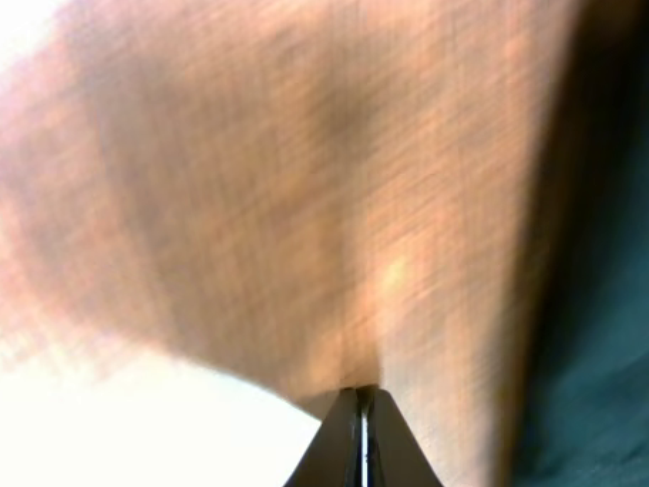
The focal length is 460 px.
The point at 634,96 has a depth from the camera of 3 inches.
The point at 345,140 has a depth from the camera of 3 inches.
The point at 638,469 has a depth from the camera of 5 inches.
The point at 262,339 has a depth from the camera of 3 inches.
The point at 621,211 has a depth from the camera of 4 inches.
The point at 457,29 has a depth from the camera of 3 inches.
